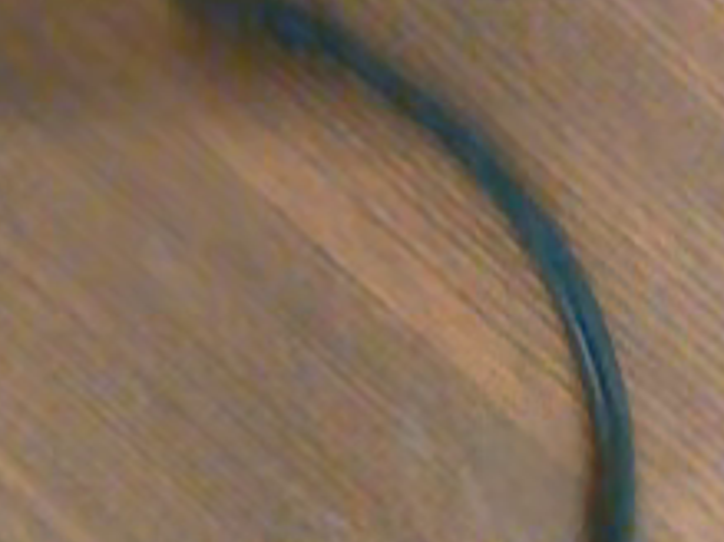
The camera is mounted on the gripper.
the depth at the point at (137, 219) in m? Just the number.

0.164

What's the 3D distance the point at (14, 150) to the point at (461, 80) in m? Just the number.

0.071

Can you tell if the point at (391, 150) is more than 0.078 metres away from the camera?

yes

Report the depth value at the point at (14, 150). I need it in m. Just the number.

0.164

